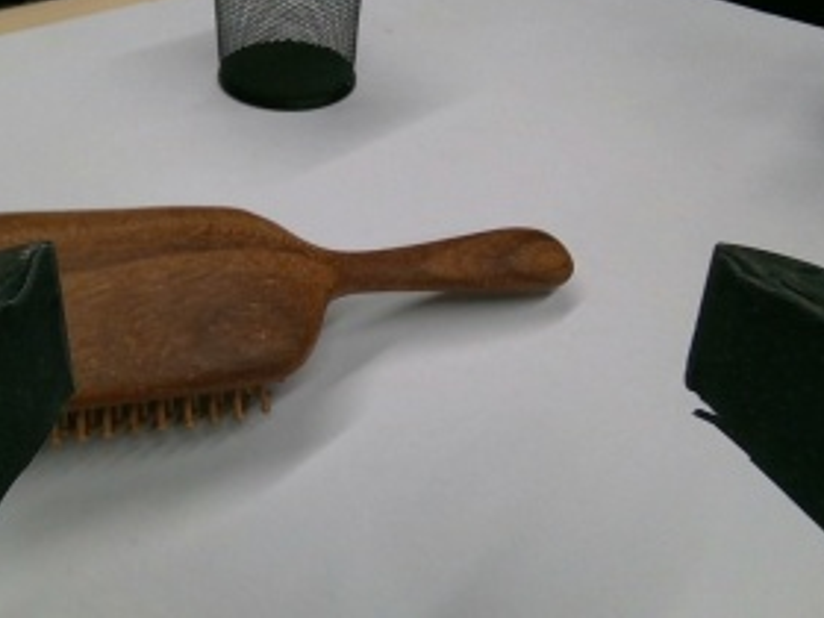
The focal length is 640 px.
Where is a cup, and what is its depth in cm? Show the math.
Location: (286, 4)
Endpoints: (216, 11), (357, 11)
Size in the image = 357 - 216 = 141 px
True size ~ 7.6 cm
Depth = focal length * true size / size in the image = 640 * 7.6 / 141 = 34.5 cm
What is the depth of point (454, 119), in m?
0.364
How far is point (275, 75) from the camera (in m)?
0.348
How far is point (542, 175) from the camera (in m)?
0.325
